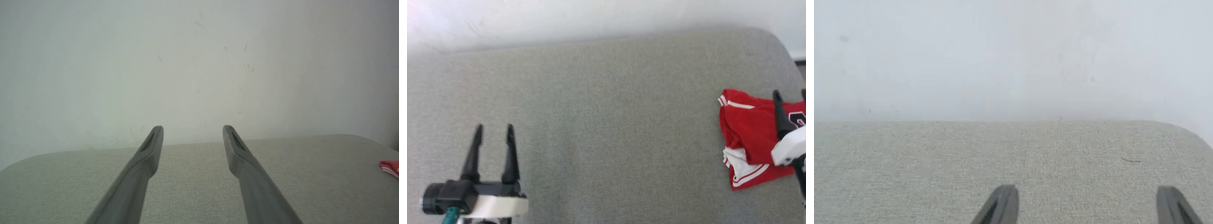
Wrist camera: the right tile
What's the distance from my viewpoint to point (876, 50)?
A: 105.9 centimetres B: 445.9 centimetres C: 51.6 centimetres D: 217.3 centimetres
Answer:
C
What's the distance from my viewpoint to point (1128, 182)?
A: 10.0 centimetres B: 34.1 centimetres C: 18.4 centimetres D: 5.4 centimetres
Answer:
B
What's the distance from my viewpoint to point (911, 31)?
A: 96.5 centimetres B: 49.7 centimetres C: 13.2 centimetres D: 25.6 centimetres
Answer:
B
What's the distance from my viewpoint to point (929, 5)?
A: 96.7 centimetres B: 47.4 centimetres
Answer:
B
What's the distance from my viewpoint to point (994, 110)?
A: 98.2 centimetres B: 56.3 centimetres
Answer:
B
